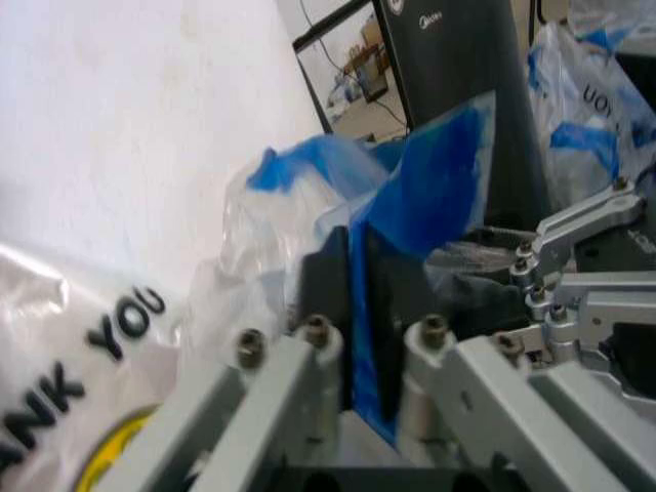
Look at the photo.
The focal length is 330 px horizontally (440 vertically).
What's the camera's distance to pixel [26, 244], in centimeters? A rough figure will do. Somewhere near 29 cm.
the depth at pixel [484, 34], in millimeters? Somewhere near 586 mm.
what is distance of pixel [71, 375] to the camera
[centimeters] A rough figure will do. Maybe 30 cm.
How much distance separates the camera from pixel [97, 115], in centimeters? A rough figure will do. About 35 cm from the camera.
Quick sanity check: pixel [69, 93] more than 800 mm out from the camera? no
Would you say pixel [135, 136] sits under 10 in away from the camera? no
